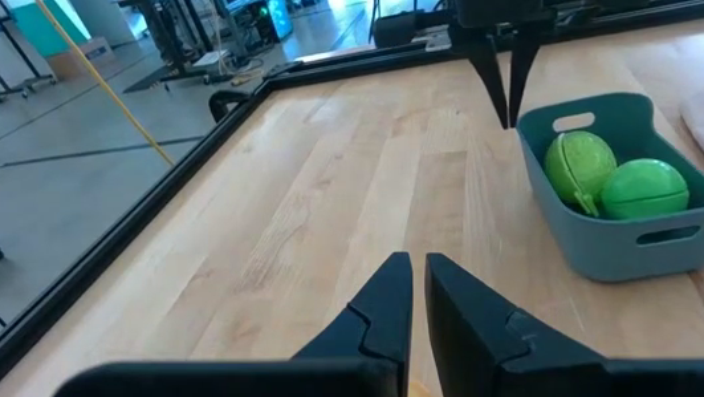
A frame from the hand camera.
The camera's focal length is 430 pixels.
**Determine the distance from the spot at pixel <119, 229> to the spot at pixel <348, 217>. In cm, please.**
Straight line: 26.2 cm.

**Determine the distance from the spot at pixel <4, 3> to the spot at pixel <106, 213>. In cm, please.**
Straight line: 380.1 cm.

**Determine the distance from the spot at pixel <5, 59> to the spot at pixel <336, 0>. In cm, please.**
Straight line: 372.5 cm.

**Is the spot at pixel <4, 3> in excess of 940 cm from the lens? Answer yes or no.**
no

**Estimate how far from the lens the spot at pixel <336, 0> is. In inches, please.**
Estimated at 191.9 in.

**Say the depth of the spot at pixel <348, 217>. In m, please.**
That's 0.409 m.

